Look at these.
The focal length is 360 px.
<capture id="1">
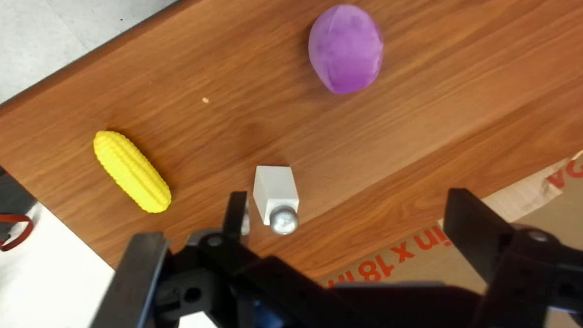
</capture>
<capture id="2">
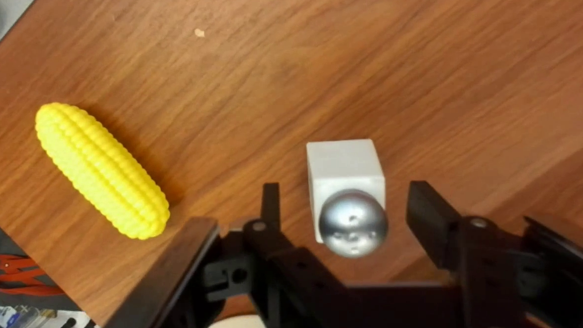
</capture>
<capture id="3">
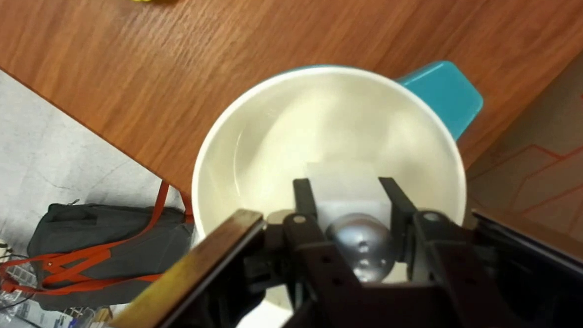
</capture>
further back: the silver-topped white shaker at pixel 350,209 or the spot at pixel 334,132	The spot at pixel 334,132.
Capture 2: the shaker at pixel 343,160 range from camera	16.7 cm.
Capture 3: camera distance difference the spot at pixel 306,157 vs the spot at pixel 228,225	9.0 cm.
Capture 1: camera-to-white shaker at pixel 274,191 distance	32.6 cm.
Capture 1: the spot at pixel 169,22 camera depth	28.9 cm.
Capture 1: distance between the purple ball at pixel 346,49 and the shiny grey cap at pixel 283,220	14.6 cm.
